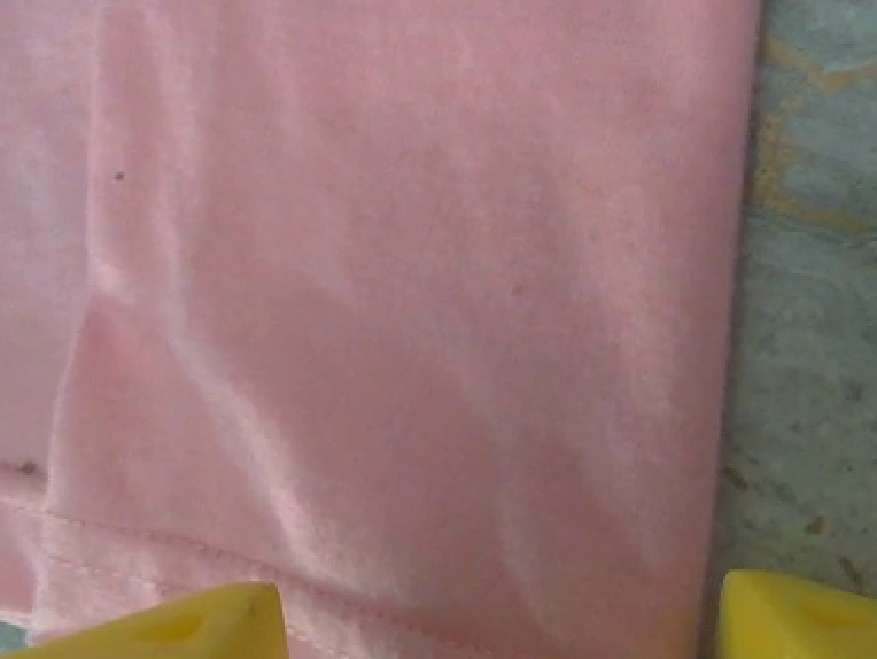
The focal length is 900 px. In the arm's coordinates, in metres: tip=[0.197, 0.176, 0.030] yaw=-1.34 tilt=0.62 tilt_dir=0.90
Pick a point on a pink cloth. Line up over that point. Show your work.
Pink cloth: pixel (251, 109)
Spot straight below the gripper: (556, 576)
Offset right in the picture ≈ -0.040 m
Offset up in the picture ≈ 0.061 m
Picture right, in the arm's axes = (cos(yaw), sin(yaw)) = (cos(-1.34), sin(-1.34)) = (0.229, -0.973)
Picture up, in the arm's axes = (-sin(yaw), cos(yaw)) = (0.973, 0.229)
Move = offset right * picture right + offset up * picture up = -0.040 * (0.229, -0.973) + 0.061 * (0.973, 0.229) = (0.050, 0.053) m
Goal = tip + move = (0.197, 0.176) + (0.050, 0.053) = (0.247, 0.229) m
Length of the move = sqrt(0.050^2 + 0.053^2) = 0.073 m
Lined up before moving (within 0.02 m)? 0.073 >= 0.02, so no
